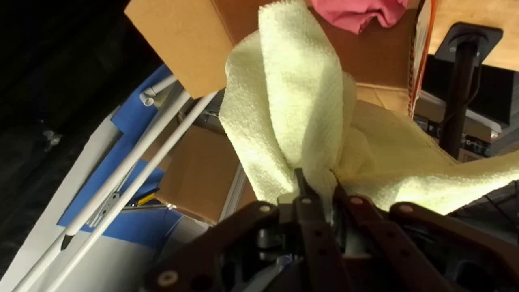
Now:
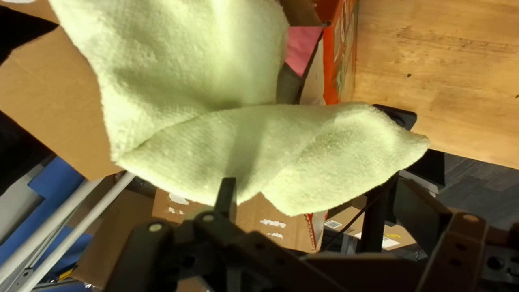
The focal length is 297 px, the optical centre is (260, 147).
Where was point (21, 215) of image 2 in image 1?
[106, 147]
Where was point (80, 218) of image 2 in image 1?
[154, 151]
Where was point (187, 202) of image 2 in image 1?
hidden
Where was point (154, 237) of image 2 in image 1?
on the gripper
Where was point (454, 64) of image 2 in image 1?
out of view
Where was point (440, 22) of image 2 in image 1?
out of view
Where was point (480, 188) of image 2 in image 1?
out of view
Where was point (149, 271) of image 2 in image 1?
on the gripper
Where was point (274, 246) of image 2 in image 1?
on the gripper
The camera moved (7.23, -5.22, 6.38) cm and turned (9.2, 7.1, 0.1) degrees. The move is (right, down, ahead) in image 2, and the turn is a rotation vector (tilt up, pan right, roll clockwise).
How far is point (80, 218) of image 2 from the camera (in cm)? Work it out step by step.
Same point in image 1: (154, 151)
Lens distortion: small
Corrected for the turn = (154, 151) rotated by (-9.2, -7.1, -0.1) degrees = (108, 201)
Parallax in x = 108 − 80 = 28 px
Pixels from centre = 108 − 260 = -152 px
Depth = (focal length × move right − pixels from centre × move ahead) / parallax = (297 × 7.23 − (-152) × 6.38) / 28 = (2147.31 − (-969.76)) / 28 = 3117.07 / 28 = 111.3 cm
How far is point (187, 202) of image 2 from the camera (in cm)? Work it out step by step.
Same point in image 1: hidden, so can't triangulate
Depth ≈ 45.1 cm
